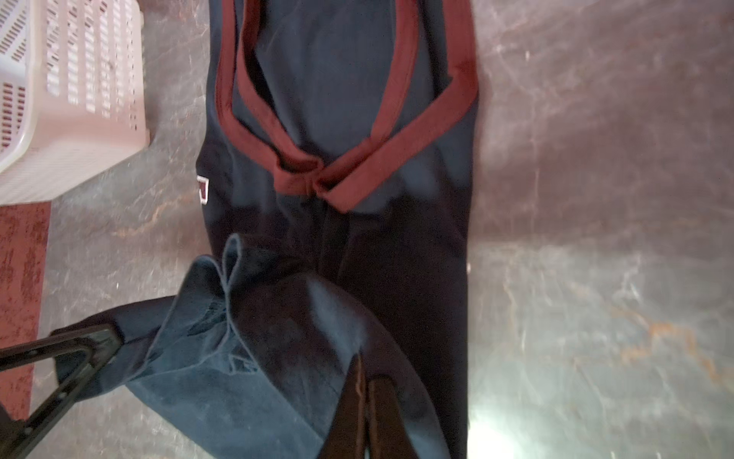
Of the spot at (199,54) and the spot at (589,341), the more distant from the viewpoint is the spot at (199,54).
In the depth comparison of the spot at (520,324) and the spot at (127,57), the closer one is the spot at (520,324).
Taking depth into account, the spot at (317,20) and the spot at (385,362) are nine inches apart.
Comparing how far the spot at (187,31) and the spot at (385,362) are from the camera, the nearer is the spot at (385,362).
